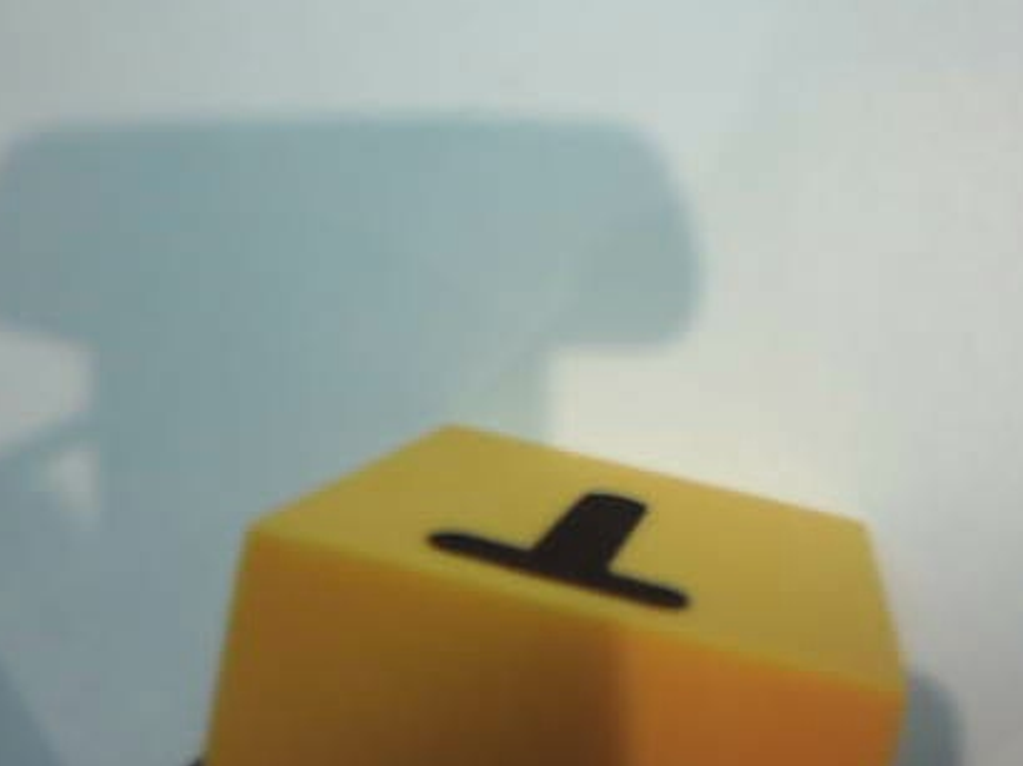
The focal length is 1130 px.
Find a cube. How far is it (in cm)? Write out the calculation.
Position in the image: (545, 687)
Edge pixels: (220, 678), (901, 678)
Apparent size = 901 - 220 = 681 px
True size ≈ 4.8 cm
Depth = focal length * true size / apparent size = 1130 * 4.8 / 681 = 8.0 cm
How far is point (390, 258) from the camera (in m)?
0.130
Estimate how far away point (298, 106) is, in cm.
13.1
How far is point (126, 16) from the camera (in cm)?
13.2
